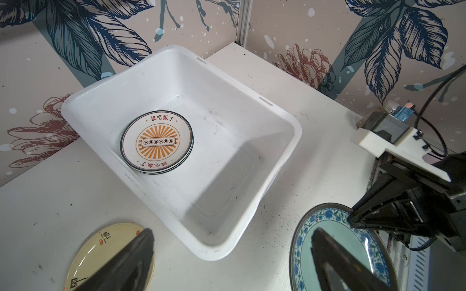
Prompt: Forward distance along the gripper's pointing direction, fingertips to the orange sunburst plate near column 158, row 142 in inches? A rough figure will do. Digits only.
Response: 13

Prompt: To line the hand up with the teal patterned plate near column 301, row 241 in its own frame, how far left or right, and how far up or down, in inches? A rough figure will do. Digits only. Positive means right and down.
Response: [4, 4]

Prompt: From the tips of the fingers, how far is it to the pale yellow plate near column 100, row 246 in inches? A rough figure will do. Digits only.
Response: 15

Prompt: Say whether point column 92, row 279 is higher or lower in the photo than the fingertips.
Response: Lower.

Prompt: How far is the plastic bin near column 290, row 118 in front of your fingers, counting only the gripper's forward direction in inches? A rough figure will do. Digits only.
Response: 11

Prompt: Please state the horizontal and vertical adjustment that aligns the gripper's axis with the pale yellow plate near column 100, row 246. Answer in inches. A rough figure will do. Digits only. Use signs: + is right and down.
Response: [-10, 10]

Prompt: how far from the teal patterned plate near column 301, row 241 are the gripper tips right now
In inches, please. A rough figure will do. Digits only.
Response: 6

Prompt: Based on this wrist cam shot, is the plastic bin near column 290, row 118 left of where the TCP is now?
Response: No.

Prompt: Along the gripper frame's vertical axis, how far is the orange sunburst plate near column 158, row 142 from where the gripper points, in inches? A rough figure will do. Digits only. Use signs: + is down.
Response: 4

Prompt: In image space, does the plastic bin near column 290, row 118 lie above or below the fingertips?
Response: Above.

